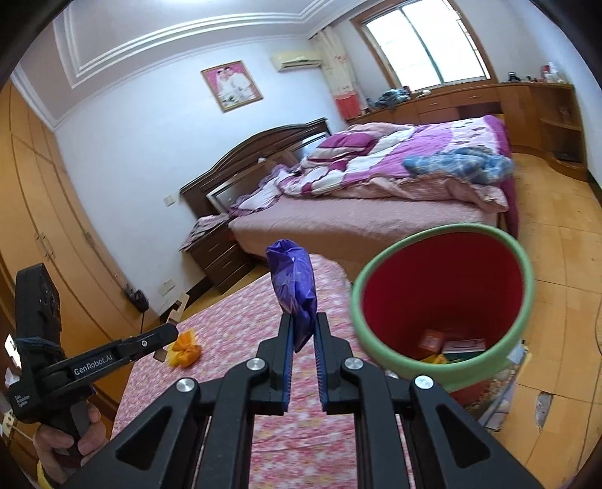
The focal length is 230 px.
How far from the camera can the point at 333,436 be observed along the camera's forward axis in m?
0.175

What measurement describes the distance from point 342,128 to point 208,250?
262.8 centimetres

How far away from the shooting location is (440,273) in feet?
1.144

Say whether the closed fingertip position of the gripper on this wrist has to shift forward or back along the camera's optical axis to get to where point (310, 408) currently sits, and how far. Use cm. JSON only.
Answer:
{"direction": "forward", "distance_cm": 8.6}

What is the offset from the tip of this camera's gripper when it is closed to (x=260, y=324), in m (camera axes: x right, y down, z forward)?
(-0.074, 0.074, 0.263)

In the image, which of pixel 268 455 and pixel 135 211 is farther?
pixel 135 211

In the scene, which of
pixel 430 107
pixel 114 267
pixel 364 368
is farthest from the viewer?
pixel 430 107

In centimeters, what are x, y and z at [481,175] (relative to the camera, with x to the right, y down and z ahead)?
(49.9, -23.7, 46.4)

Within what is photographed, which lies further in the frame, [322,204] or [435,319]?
[322,204]

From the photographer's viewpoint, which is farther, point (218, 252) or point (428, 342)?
point (218, 252)

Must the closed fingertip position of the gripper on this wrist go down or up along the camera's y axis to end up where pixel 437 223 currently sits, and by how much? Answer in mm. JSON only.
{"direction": "up", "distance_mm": 142}

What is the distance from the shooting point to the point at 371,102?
9.076ft

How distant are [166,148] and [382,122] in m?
2.712

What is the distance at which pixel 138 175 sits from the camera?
166.8 cm

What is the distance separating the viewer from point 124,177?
62.47 inches

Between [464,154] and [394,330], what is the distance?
27.30 inches

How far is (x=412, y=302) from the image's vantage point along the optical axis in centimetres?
38.2

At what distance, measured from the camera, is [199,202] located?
6.714 ft

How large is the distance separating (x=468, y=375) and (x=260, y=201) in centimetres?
196.4

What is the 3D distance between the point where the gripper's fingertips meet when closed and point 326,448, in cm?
14.9

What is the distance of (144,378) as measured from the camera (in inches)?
15.61

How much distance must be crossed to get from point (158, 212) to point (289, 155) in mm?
1560

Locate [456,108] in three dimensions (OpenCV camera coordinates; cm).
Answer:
(177.7, -176.4, 177.0)

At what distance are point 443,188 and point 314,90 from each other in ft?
10.049

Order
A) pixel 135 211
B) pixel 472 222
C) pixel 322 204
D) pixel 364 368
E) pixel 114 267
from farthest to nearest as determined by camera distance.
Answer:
pixel 135 211, pixel 114 267, pixel 322 204, pixel 472 222, pixel 364 368

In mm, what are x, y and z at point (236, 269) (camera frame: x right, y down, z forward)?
(-588, 79, 2008)

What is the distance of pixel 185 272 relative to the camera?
2.069 meters
